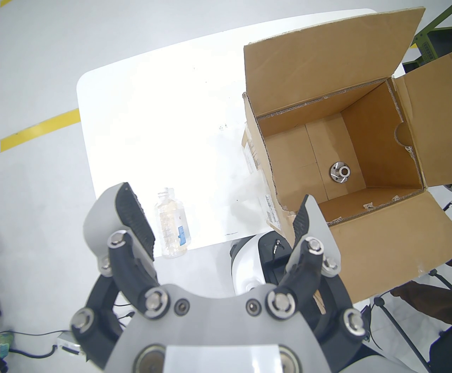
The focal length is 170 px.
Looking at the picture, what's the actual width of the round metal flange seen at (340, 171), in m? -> Somewhere near 0.052 meters.
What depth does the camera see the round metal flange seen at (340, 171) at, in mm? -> 436 millimeters.
